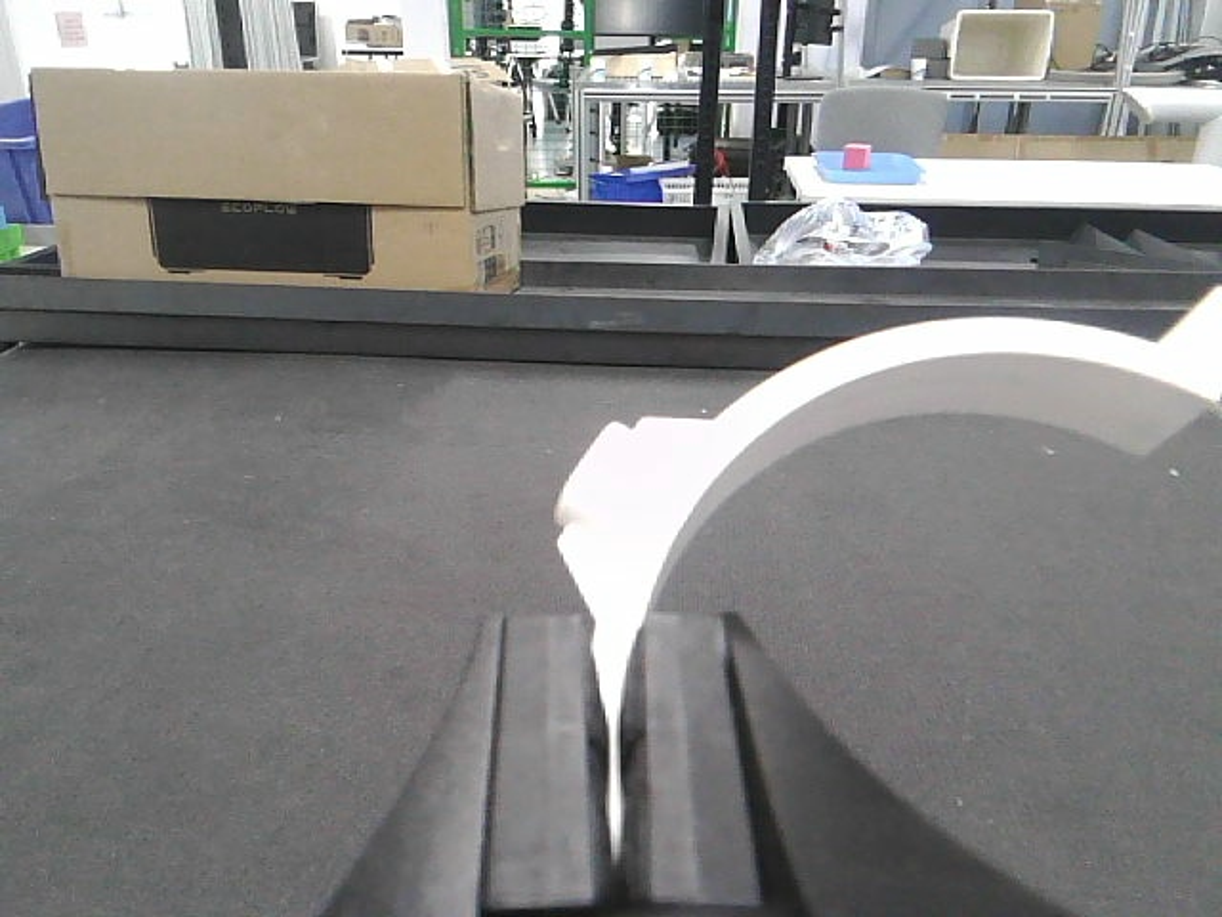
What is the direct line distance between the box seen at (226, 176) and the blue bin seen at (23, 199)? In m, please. 0.976
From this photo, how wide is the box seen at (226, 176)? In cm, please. 22.5
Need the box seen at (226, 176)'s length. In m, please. 0.533
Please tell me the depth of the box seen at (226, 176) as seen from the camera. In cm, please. 103.8
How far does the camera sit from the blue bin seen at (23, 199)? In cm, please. 174.3
